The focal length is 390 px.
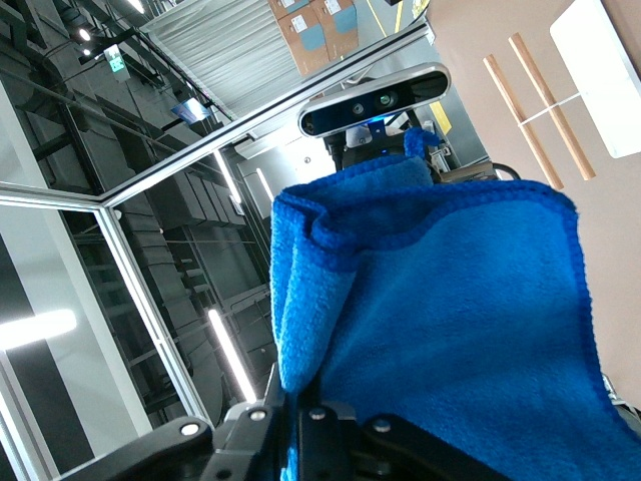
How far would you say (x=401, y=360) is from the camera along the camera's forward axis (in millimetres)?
143

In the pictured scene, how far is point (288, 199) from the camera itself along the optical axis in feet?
0.442

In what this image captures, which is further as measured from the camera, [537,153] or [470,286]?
[537,153]

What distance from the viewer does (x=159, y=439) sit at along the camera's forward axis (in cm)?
10.5

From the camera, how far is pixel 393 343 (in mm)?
142

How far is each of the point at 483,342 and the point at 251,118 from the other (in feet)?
3.582

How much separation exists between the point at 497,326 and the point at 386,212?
60mm

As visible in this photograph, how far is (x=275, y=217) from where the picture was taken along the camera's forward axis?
135 millimetres

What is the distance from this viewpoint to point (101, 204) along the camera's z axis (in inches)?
48.75

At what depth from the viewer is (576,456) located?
0.434 feet

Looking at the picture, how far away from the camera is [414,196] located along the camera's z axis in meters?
0.142

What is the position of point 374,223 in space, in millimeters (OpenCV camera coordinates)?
(19, -7, 141)

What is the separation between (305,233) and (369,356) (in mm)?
53

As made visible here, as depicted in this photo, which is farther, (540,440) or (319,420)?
(540,440)

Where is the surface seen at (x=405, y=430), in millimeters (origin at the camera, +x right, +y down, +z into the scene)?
(23, 52, 107)

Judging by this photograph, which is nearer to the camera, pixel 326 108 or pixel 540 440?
pixel 540 440

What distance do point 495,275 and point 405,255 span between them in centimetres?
3.6
